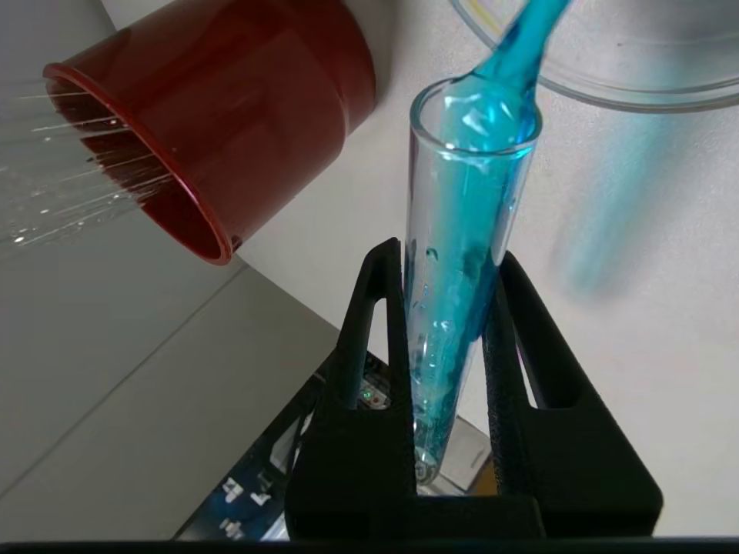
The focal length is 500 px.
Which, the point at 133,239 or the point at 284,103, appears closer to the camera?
the point at 284,103

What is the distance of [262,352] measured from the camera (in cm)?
68.9

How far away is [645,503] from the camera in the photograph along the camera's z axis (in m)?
0.064

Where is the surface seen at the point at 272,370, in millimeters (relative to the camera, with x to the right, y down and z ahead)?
(-139, 135, 729)

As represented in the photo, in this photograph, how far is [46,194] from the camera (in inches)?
14.30

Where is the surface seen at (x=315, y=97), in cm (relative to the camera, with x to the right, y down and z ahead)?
(-1.8, -6.2, 17.2)

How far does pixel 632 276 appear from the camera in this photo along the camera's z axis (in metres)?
0.181

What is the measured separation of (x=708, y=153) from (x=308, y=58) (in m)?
0.127

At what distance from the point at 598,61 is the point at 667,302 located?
9.6 centimetres

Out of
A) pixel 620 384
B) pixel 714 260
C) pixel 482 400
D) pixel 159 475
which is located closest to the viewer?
pixel 714 260

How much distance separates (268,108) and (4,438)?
43.1 centimetres

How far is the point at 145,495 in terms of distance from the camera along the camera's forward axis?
0.612 meters

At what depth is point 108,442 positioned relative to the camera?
0.529 m

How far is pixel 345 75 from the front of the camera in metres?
0.180

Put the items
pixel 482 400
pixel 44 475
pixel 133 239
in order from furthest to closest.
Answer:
pixel 44 475, pixel 133 239, pixel 482 400

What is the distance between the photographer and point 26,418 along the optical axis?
44.2 centimetres

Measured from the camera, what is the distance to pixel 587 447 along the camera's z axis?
7.2 cm

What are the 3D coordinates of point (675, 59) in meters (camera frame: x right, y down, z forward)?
(0.077, -0.055, 0.119)

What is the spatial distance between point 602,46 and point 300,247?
0.297 m

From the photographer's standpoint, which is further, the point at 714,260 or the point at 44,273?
the point at 44,273

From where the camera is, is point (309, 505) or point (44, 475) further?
point (44, 475)

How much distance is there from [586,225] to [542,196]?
20 mm

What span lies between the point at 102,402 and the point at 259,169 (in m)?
0.436
